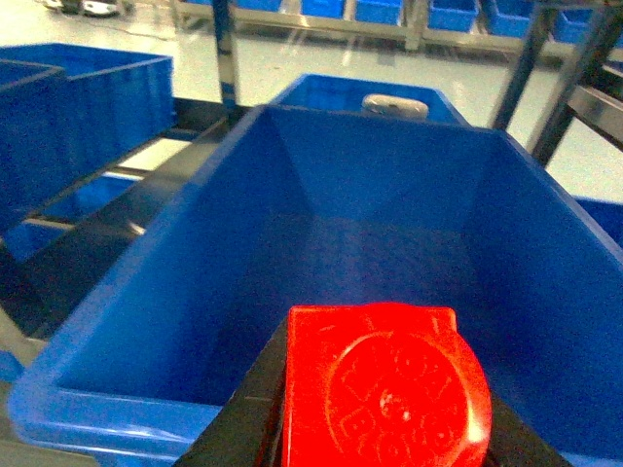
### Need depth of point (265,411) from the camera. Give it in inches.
It's about 2.5 in away.

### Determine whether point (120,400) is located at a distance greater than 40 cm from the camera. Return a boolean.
false

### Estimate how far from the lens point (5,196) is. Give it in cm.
The camera is 52.1 cm from point (5,196).

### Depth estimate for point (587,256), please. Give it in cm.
It's roughly 32.1 cm from the lens.

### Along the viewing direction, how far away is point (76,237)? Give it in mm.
Looks like 479 mm.

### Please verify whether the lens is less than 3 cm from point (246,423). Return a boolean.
false

